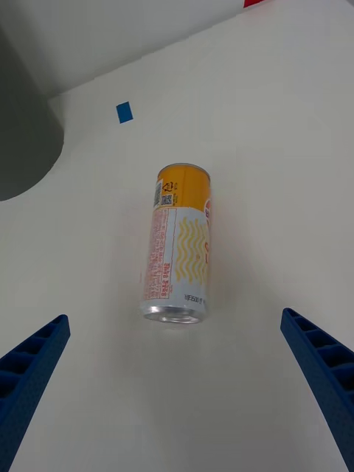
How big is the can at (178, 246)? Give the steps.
True span ≈ 13.9 cm
Endpoints: (173, 322), (185, 164)
Span in pixels = sqrt((185 - 173)^2 + (322 - 164)^2) = 158 px
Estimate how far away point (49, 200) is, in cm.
35.0
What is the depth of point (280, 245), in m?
0.260
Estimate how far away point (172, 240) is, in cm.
23.0
